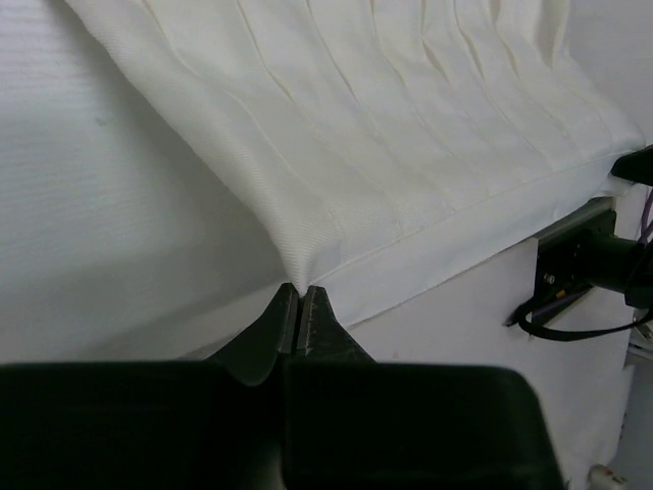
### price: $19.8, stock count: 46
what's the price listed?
it's $19.8

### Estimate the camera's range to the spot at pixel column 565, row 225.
18.3 inches

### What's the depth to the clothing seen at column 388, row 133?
9.3 inches

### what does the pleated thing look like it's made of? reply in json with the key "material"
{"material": "fabric"}

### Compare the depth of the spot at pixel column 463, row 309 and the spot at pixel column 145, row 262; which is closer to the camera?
the spot at pixel column 145, row 262

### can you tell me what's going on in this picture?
a black gripper is pinching the corner of a piece of white cloth with folds running along it. another dark device with some cables is at the right, near the cloth's other corner. the surface underneath is pale too.

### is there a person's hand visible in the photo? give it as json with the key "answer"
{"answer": "no"}

